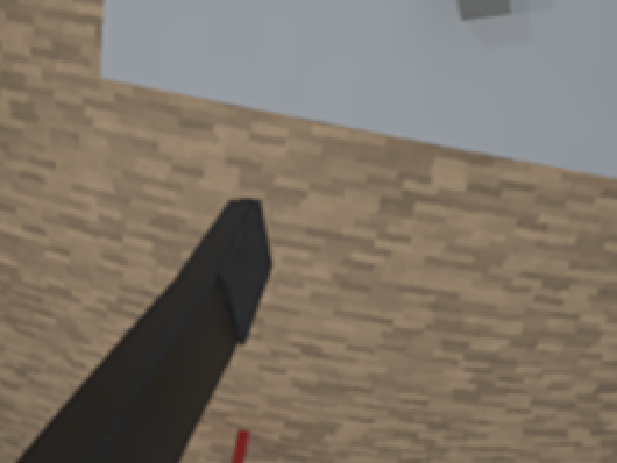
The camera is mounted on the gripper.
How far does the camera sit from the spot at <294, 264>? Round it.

about 65in

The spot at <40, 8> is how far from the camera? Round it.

about 52in

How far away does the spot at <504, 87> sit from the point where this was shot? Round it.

about 15in

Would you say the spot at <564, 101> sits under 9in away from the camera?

no

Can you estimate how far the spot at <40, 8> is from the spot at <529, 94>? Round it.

about 52in

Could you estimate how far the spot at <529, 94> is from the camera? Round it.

about 15in

